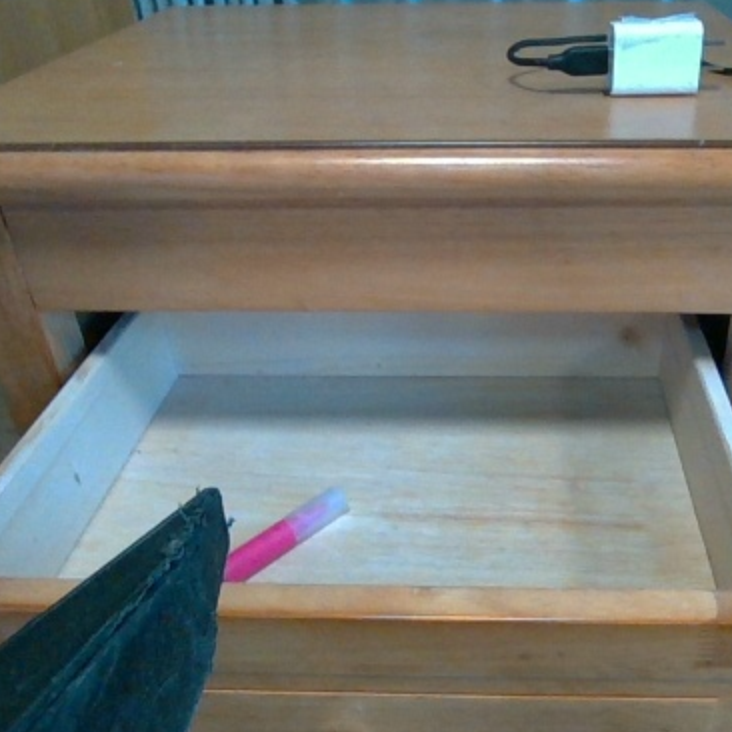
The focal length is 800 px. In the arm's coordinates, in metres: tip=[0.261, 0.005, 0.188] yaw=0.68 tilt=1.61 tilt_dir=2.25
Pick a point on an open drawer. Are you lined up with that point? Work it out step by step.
Open drawer: at (433, 603)
Spot straight below the gripper: below the picture
Gap right in the picture ≈ -0.026 m
Gap up in the picture ≈ 0.106 m
Picture right, in the arm's axes = (cos(yaw), sin(yaw)) = (cos(0.68), sin(0.68)) = (0.778, 0.629)
Picture up, in the arm's axes = (-sin(yaw), cos(yaw)) = (-0.629, 0.778)
Move = gap right × picture right + gap up × picture up = -0.026 × (0.778, 0.629) + 0.106 × (-0.629, 0.778) = (-0.087, 0.066) m
Goal = tip + move = (0.261, 0.005) + (-0.087, 0.066) = (0.174, 0.071) m
Length of the move = √((-0.087)² + 0.066²) = 0.109 m
Lined up (within 0.02 m)? 0.109 ≥ 0.02, so no
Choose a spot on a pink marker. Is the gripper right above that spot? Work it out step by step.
Pink marker: at (285, 539)
Spot straight below the gripper: below the picture
Gap right in the picture ≈ -0.113 m
Gap up in the picture ≈ 0.232 m
Picture right, in the arm's axes = (cos(yaw), sin(yaw)) = (cos(0.68), sin(0.68)) = (0.778, 0.629)
Picture up, in the arm's axes = (-sin(yaw), cos(yaw)) = (-0.629, 0.778)
Move = gap right × picture right + gap up × picture up = -0.113 × (0.778, 0.629) + 0.232 × (-0.629, 0.778) = (-0.234, 0.109) m
Goal = tip + move = (0.261, 0.005) + (-0.234, 0.109) = (0.027, 0.114) m
Length of the move = √((-0.234)² + 0.109²) = 0.258 m
Lined up (within 0.02 m)? 0.258 ≥ 0.02, so no
